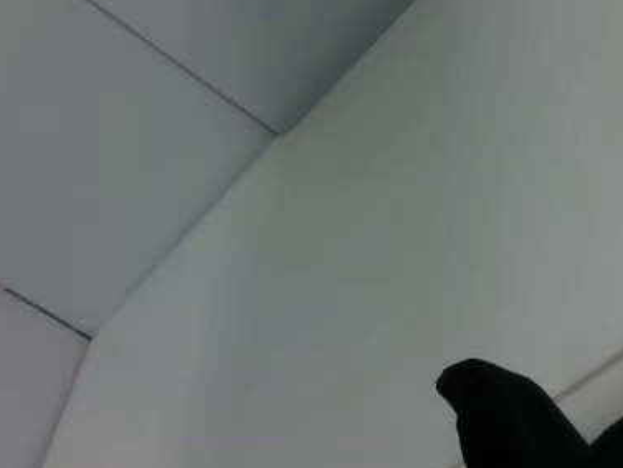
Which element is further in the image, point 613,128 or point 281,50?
point 281,50

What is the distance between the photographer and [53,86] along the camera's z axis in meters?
1.049

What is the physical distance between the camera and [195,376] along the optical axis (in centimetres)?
86.1

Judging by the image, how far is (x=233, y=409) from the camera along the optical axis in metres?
0.747

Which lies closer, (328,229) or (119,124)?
(328,229)

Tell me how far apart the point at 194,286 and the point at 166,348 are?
7.3 cm

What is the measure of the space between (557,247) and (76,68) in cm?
66.9

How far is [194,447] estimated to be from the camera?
77.1cm

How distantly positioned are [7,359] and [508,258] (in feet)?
2.572

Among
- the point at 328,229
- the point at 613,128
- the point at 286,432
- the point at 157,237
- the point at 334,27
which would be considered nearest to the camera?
the point at 613,128

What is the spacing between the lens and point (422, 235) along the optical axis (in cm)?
64.5

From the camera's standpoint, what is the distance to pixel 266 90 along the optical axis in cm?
105.1

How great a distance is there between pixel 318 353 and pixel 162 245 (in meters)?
0.533

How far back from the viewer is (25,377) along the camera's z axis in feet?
3.831

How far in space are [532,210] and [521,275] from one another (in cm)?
4.4

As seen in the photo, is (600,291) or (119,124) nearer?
(600,291)

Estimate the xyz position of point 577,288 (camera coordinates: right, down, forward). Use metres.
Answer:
(0.124, 0.025, 0.473)

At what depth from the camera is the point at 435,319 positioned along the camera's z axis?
1.866 ft

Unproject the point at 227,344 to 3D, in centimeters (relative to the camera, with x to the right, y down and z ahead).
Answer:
(-7.1, 9.2, 84.3)

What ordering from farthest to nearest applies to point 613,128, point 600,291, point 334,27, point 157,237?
point 157,237
point 334,27
point 613,128
point 600,291

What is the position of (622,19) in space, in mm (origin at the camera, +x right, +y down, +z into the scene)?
(182, -126, 589)

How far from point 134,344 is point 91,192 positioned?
181mm

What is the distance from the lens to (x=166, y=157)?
1102 mm
